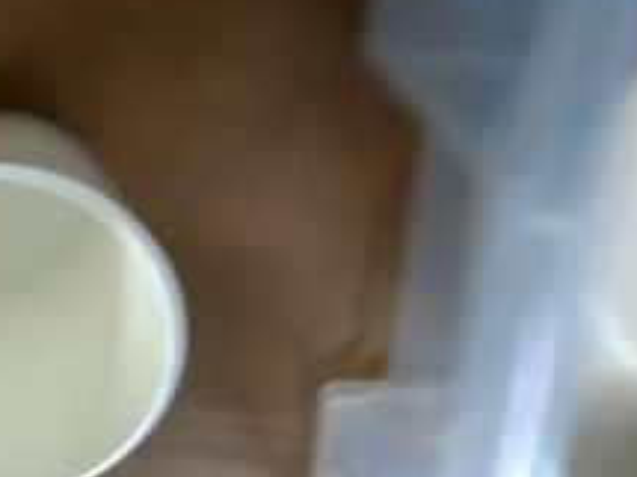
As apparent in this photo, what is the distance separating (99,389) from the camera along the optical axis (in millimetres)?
224

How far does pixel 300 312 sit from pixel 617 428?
0.294ft

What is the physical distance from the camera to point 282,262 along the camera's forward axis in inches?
11.05

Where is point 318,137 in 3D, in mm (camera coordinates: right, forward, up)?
(-1, 270, 28)

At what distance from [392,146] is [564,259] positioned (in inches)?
5.49

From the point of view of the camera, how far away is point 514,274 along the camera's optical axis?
0.145m

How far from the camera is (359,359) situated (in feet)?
0.982

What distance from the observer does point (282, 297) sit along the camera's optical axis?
28.5 centimetres

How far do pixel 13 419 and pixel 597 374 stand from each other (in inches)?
6.09

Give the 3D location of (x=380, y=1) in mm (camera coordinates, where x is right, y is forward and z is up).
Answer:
(15, 260, 62)

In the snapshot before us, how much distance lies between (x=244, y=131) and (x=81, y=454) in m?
0.101

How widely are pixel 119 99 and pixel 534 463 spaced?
5.76 inches

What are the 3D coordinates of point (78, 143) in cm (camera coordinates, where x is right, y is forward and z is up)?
(-6.4, 25.1, 2.5)

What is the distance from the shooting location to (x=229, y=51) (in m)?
0.254

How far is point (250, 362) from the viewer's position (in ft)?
0.953

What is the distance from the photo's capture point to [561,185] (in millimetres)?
137

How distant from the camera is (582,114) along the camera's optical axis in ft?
0.442
